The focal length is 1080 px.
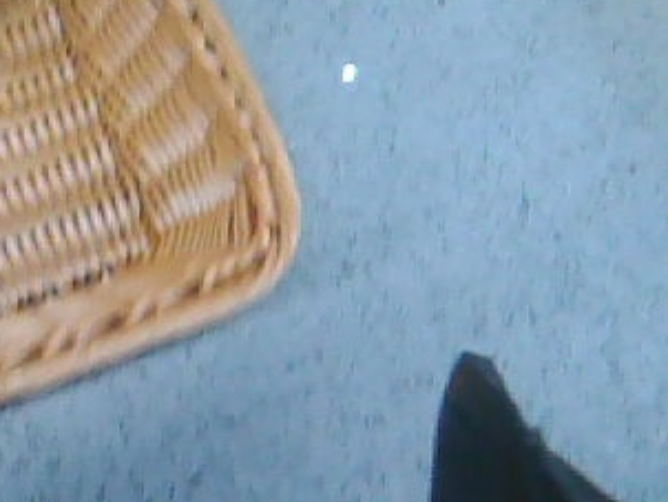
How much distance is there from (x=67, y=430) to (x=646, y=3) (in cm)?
28.3

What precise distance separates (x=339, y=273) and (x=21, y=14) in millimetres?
152

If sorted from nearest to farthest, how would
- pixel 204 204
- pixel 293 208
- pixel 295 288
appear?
pixel 293 208 < pixel 204 204 < pixel 295 288

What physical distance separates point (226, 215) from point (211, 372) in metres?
0.062

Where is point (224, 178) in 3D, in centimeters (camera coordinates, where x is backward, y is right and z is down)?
(-33.8, -3.4, -2.3)

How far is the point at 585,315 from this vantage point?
0.397 meters

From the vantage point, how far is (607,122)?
1.407ft

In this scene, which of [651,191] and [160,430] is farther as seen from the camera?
[651,191]

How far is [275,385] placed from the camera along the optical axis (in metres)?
0.369

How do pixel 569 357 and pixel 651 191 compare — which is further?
pixel 651 191

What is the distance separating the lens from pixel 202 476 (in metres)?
0.353

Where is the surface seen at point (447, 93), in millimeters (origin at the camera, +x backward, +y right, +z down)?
(-423, 43, -60)

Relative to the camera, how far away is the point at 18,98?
14.93 inches

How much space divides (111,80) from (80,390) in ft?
0.359

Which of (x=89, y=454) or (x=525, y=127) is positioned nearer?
(x=89, y=454)

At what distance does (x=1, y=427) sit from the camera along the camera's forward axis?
34.7cm

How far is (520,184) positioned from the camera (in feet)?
1.356

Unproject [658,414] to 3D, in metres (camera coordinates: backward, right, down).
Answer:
(-0.388, 0.109, 0.055)

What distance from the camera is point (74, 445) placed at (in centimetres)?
34.9

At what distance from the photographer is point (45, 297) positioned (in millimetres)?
355

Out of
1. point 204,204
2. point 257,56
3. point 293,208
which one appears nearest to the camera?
point 293,208

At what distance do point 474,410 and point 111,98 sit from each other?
0.290 m

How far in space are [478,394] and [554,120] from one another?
0.327 metres
